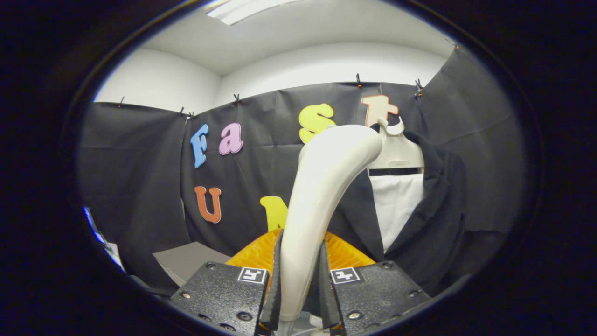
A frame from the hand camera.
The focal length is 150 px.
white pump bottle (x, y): not visible
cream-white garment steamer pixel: (321, 186)
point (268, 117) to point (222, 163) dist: 44.2 cm
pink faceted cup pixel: not found
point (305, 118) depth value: 73.3 cm
